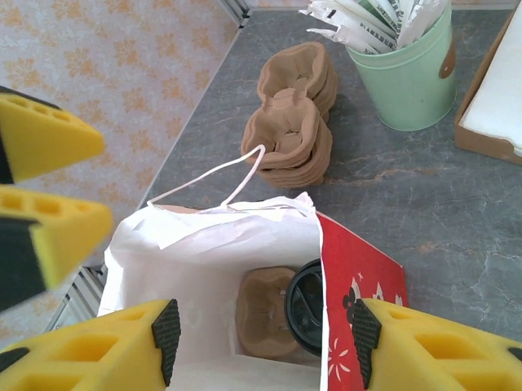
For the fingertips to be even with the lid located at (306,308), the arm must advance 0.158m.
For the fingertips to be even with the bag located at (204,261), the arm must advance 0.220m.
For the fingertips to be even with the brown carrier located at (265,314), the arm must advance 0.242m.
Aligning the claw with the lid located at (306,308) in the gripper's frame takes 0.040m right and 0.161m down.
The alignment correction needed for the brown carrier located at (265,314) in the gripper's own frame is 0.001m right and 0.259m down.
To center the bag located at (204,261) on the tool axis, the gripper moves 0.068m left and 0.153m down.
